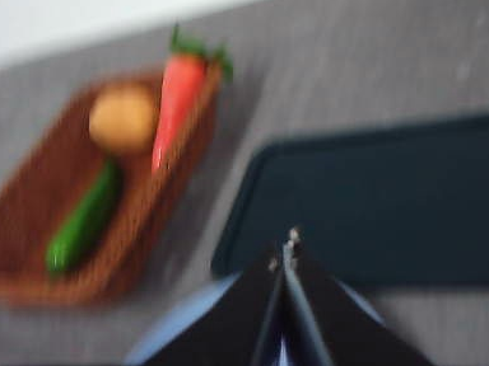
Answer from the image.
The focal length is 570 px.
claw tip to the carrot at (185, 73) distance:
45 cm
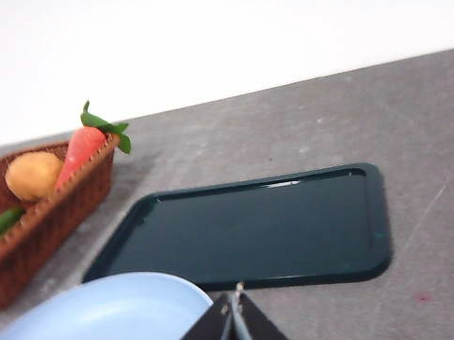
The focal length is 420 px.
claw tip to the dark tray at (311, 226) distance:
25 cm
